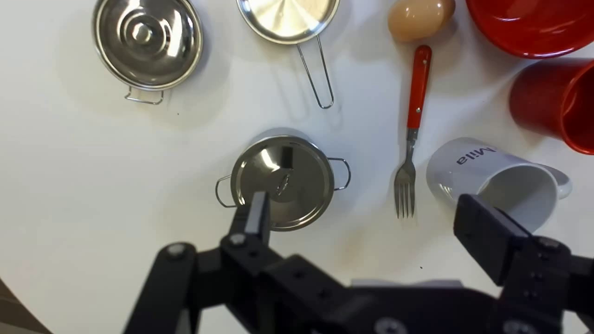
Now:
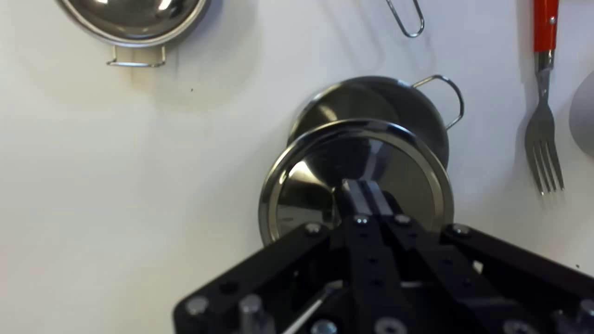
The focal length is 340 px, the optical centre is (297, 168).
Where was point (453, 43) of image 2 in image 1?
[356, 113]
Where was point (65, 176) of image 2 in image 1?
[81, 158]
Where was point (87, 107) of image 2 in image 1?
[104, 115]
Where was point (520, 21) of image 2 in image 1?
[400, 106]
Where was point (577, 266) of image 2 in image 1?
[421, 266]
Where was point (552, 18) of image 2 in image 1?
[418, 109]
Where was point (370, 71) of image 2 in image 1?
[300, 122]
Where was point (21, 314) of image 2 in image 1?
[36, 247]
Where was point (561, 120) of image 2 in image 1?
[420, 171]
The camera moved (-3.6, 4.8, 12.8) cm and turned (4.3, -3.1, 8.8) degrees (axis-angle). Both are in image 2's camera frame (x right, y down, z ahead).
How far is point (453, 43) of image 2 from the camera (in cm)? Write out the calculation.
Match in image 1: (356, 113)
Lens distortion: small
Without the rotation = (356, 113) rotated by (-4.3, 3.1, -8.8) degrees = (367, 129)
Disparity in x = 367 − 453 = -86 px
Pixels from centre = 367 − 297 = 70 px
Depth = (focal length × move right − pixels from centre × move ahead) / disparity = (340 × (-3.6) − 70 × 12.8) / (-86) = (-1224 − 896) / (-86) = -2120 / (-86) = 24.7 cm
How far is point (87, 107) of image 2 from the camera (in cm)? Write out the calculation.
Match in image 1: (104, 115)
Lens distortion: small
Without the rotation = (104, 115) rotated by (-4.3, 3.1, -8.8) degrees = (125, 170)
Disparity in y = 170 − 107 = 63 px
Pixels from centre = 170 − 168 = 2 px
Depth = (focal length × move down − pixels from centre × move ahead) / disparity = (340 × 4.8 − 2 × 12.8) / 63 = (1632 − 25.6) / 63 = 1606.4 / 63 = 25.5 cm
